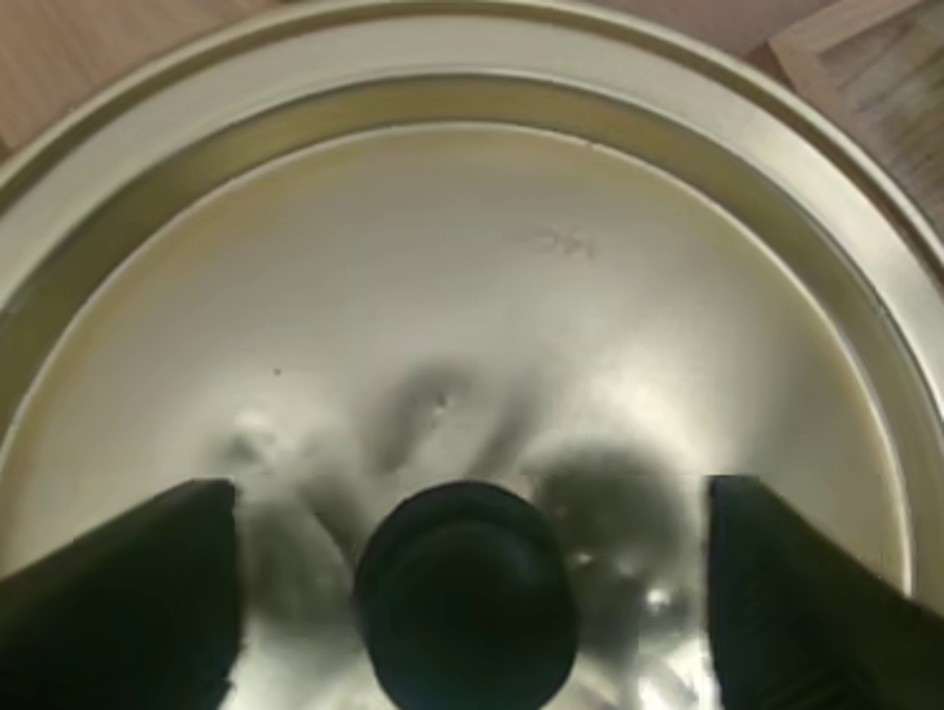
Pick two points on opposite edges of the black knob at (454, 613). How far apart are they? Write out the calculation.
Actual size ~ 2.4 cm
Edges: (365, 639), (569, 580)
Size in the image = sqrt((569 - 365)**2 + (639 - 580)**2) = 212 px
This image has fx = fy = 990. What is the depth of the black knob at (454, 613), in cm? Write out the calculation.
Depth = focal length * actual size / size in the image = 990 * 2.4 / 212 = 11.2 cm
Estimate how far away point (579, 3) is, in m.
0.146
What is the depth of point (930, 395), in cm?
14.8
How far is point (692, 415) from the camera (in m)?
0.144
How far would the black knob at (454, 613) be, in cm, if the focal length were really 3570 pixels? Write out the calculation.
Depth = focal length * actual size / size in the image = 3570 * 2.4 / 212 = 40.4 cm
